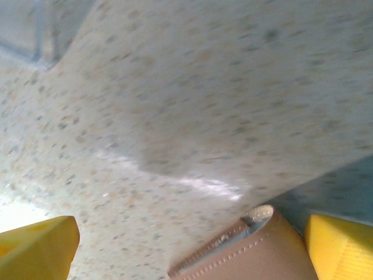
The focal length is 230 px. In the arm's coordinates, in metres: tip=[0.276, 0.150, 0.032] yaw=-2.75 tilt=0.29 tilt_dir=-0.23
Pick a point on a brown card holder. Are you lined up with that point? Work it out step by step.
Brown card holder: at (256, 251)
Going straight down, the gripper lands at: (201, 197)
Error right in the picture ≈ 0.028 m
Error up in the picture ≈ -0.009 m
Picture right, in the arm's axes = (cos(yaw), sin(yaw)) = (cos(-2.75), sin(-2.75)) = (-0.924, -0.382)
Picture up, in the arm's axes = (-sin(yaw), cos(yaw)) = (0.382, -0.924)
Move = error right × picture right + error up × picture up = 0.028 × (-0.924, -0.382) + (-0.009) × (0.382, -0.924) = (-0.029, -0.002) m
Target = tip + move = (0.276, 0.150) + (-0.029, -0.002) = (0.247, 0.148) m
Distance to move = √((-0.029)² + (-0.002)²) = 0.029 m
Lined up (within 0.02 m)? 0.029 ≥ 0.02, so no
